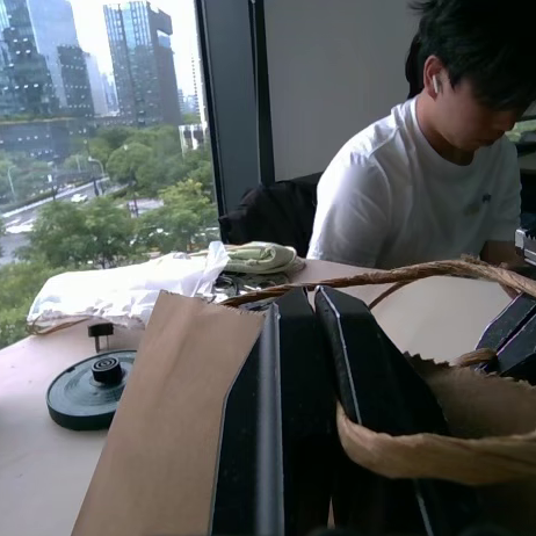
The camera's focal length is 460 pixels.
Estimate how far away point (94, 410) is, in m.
0.407
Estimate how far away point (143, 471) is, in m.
0.103
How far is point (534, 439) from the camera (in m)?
0.066
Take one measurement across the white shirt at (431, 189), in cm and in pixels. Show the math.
Actual span ≈ 39.9 cm
Edges: (323, 174), (520, 202)
Span in pixels = √((520 - 323)² + (202 - 174)²) = 199 px
